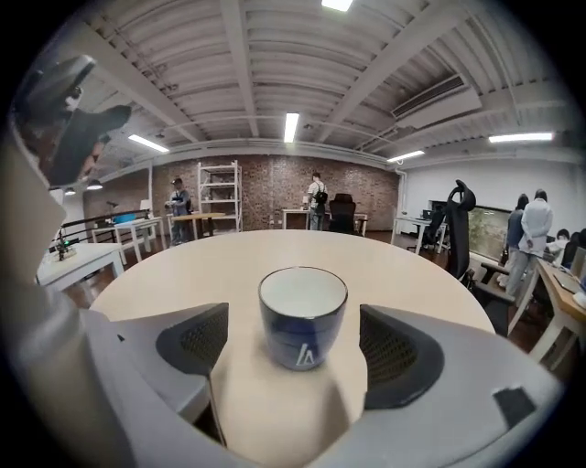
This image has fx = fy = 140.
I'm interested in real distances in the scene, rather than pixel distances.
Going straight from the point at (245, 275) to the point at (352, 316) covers 0.27 m.
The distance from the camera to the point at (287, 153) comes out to 3.90 m.
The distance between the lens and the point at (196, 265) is 0.38 m.
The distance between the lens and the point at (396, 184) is 4.86 m.
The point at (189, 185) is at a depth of 3.68 m.
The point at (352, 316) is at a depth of 0.21 m.
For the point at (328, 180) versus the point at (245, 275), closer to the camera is the point at (245, 275).
